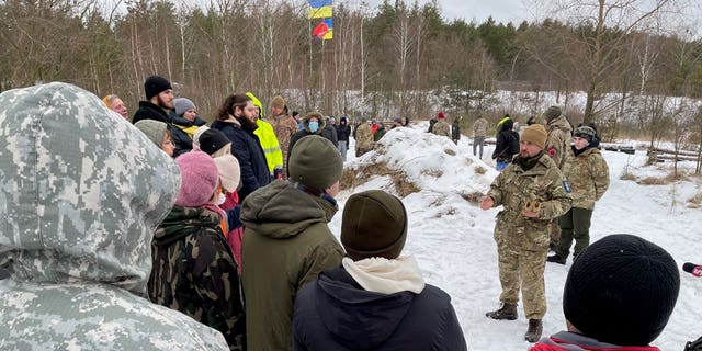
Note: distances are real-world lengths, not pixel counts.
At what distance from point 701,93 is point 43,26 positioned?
63.5ft

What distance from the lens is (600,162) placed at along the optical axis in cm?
507

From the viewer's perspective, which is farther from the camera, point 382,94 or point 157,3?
point 382,94

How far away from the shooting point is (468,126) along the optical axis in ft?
96.0

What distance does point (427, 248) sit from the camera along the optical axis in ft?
19.1

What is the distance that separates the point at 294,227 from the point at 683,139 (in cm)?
1497

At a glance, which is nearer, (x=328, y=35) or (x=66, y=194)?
(x=66, y=194)

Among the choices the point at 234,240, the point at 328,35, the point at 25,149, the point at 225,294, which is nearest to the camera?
the point at 25,149

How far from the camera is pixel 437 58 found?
40.9 m

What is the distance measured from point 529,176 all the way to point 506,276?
1.00 m

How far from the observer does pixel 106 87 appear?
13.5 meters

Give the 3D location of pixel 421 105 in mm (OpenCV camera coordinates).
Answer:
(6314, -6216, 36438)

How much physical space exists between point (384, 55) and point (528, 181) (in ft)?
136

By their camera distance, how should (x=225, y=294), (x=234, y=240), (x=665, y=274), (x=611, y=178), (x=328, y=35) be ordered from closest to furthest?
(x=665, y=274) → (x=225, y=294) → (x=234, y=240) → (x=611, y=178) → (x=328, y=35)

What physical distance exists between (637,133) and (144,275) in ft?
88.6

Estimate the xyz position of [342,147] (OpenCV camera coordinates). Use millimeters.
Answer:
(-289, -982, 14328)

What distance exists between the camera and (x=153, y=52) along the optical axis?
76.5 ft

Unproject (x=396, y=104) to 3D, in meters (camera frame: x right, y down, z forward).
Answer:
(4.14, -6.43, 37.12)

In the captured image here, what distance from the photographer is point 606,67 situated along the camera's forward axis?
9.78 m

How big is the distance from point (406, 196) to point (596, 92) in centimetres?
709

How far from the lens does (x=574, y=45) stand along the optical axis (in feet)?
36.1

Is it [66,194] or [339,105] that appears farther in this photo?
[339,105]

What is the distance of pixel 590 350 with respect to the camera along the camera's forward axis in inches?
43.9
